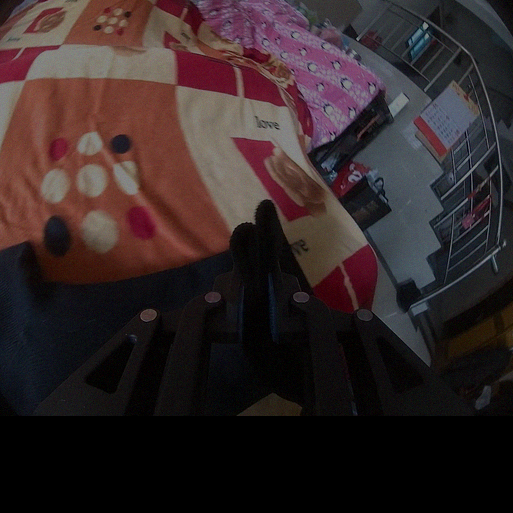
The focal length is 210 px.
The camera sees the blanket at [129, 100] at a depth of 0.212 m.
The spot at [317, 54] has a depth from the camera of 0.729 m.
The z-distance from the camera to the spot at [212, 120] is 0.301 m.
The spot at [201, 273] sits 0.149 m from the camera.
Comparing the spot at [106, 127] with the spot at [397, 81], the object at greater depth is the spot at [397, 81].
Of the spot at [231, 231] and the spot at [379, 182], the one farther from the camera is the spot at [379, 182].
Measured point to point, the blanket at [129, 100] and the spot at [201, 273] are 0.241 m apart.
